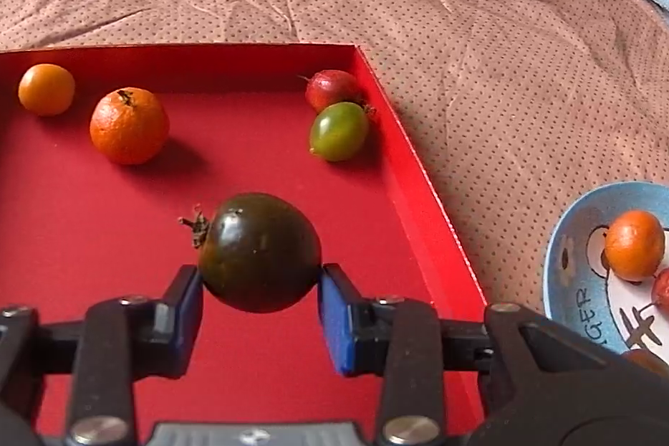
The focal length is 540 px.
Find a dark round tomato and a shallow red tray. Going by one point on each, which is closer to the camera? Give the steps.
Dark round tomato: pixel (260, 250), depth ≈ 14.1 cm
Shallow red tray: pixel (420, 178), depth ≈ 24.3 cm
Compare the depths: 14.1 < 24.3
Closer: dark round tomato
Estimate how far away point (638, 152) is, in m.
0.299
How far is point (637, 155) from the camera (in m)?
0.297
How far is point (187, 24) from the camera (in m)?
0.371
